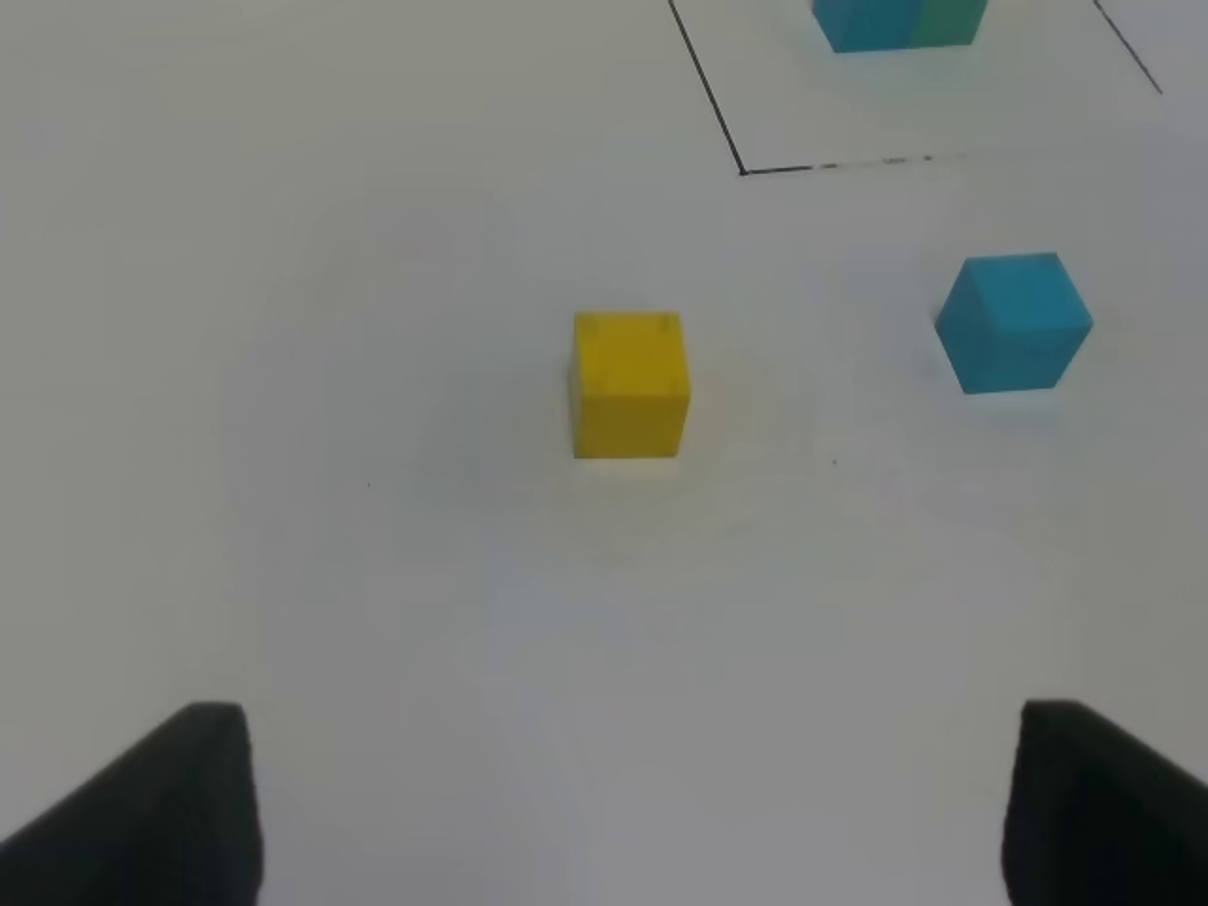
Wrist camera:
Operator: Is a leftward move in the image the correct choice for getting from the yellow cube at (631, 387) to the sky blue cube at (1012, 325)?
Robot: No.
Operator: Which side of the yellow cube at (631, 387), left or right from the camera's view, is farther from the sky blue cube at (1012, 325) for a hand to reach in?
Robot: Left.
